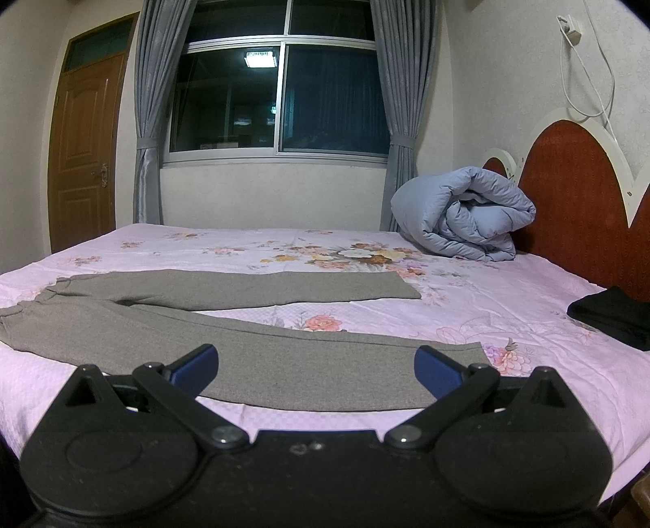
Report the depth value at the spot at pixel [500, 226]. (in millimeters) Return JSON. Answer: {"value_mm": 942}
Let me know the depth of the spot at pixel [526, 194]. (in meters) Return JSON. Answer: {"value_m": 1.03}
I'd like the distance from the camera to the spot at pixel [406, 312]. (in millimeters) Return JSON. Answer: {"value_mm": 535}
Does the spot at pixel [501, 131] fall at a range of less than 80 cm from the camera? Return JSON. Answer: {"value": false}
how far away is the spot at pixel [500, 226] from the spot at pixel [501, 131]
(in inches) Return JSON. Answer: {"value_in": 29}
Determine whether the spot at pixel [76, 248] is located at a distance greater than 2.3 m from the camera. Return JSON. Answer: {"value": false}
